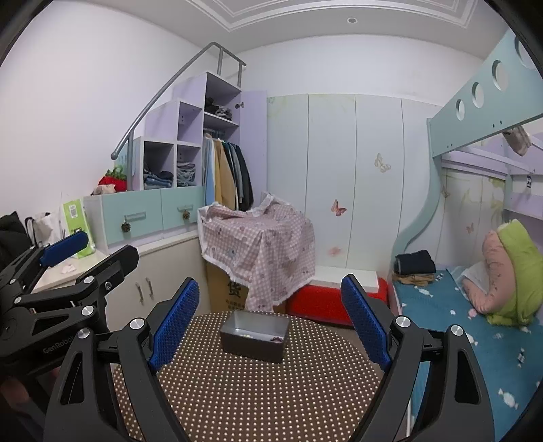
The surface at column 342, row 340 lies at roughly 18 inches from the camera.
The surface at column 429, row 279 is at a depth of 45 inches.
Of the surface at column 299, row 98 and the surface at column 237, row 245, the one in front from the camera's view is the surface at column 237, row 245.
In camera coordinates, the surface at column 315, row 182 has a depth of 66 inches.
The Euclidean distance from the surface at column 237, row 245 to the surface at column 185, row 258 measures 13 inches.
